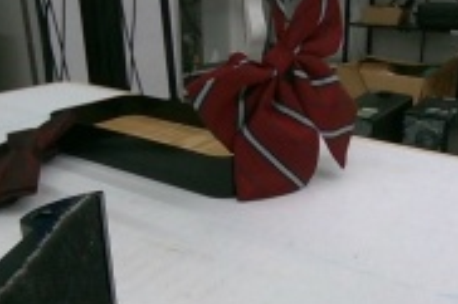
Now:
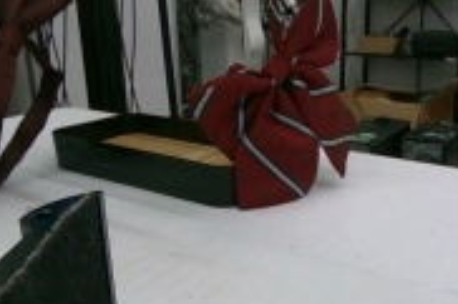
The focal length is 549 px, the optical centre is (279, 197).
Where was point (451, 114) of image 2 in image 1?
[454, 89]
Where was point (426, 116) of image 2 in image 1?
[429, 91]
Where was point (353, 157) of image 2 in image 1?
[354, 145]
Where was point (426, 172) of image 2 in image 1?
[428, 162]
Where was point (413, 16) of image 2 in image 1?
out of view
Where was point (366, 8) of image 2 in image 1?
out of view
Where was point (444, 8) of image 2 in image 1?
out of view
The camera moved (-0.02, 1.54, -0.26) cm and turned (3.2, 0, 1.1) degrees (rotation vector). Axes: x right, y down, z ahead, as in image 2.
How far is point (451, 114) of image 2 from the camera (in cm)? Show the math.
In image 1: (454, 89)
Lens distortion: small
Corrected for the turn = (454, 89) rotated by (-3.2, 0, -1.1) degrees = (451, 117)
Disparity in y = 117 - 114 = 3 px, too small to triangulate
Depth by eye ≈ 281.8 cm
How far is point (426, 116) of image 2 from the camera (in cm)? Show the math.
In image 1: (429, 91)
Lens distortion: small
Corrected for the turn = (429, 91) rotated by (-3.2, 0, -1.1) degrees = (426, 120)
Disparity in y = 120 - 116 = 4 px, too small to triangulate
Depth by eye ≈ 255.1 cm
